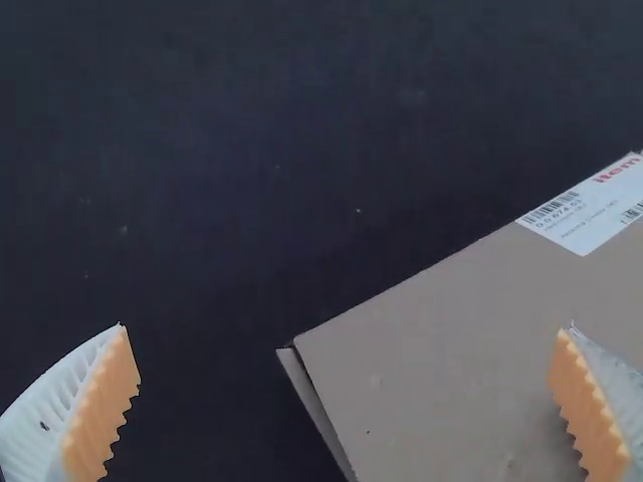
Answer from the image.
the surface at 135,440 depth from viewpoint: 26.6 cm
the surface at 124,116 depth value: 31.8 cm
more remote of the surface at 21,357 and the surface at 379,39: The surface at 379,39
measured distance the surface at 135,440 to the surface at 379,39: 28.1 cm
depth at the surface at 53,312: 28.4 cm
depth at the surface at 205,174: 30.6 cm
